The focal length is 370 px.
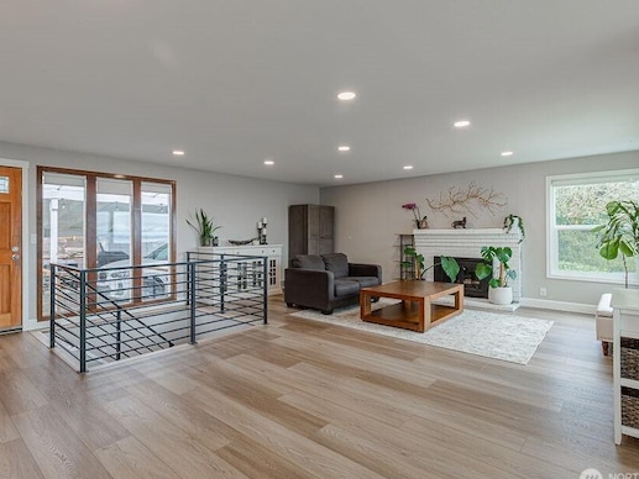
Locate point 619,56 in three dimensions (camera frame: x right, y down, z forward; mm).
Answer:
(1978, -1212, 2491)

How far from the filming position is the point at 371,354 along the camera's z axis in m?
3.75

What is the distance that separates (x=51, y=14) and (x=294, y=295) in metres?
4.65

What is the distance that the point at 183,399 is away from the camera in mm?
2715

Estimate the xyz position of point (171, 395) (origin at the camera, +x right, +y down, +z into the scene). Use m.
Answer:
(-1.14, 1.20, 2.77)

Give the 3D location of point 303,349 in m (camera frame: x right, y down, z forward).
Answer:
(-0.18, 1.17, 3.89)

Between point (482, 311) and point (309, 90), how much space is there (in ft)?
14.8

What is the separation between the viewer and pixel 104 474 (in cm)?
186

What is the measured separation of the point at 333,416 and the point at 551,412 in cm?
153

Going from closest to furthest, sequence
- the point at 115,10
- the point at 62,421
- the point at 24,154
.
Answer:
the point at 115,10, the point at 62,421, the point at 24,154

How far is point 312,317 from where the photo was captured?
5310 millimetres

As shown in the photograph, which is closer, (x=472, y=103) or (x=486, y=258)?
(x=472, y=103)

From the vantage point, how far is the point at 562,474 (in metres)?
1.96

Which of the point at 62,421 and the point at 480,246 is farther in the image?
the point at 480,246

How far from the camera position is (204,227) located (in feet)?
21.4

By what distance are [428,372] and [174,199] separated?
4.83 metres

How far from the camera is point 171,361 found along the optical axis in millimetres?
3521

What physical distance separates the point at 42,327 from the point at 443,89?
5.47m

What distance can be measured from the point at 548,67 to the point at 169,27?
8.26 feet

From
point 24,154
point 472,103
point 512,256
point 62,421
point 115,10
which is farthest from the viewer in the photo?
point 512,256

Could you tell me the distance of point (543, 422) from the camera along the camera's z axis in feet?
8.15

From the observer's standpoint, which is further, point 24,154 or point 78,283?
point 24,154

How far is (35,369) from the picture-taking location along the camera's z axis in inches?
129
